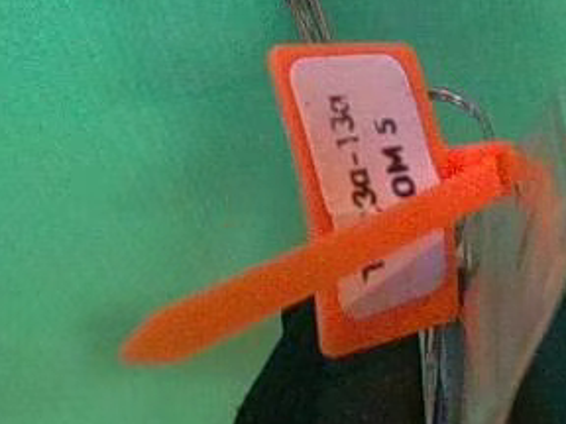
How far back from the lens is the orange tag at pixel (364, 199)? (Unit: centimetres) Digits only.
8.0

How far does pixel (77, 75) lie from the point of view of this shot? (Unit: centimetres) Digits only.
13.1

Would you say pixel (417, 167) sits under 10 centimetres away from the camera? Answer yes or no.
yes

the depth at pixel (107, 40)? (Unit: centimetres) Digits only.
12.8

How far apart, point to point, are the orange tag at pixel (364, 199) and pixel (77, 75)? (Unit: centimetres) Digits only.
6.8

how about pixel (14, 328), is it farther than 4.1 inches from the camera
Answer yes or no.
yes

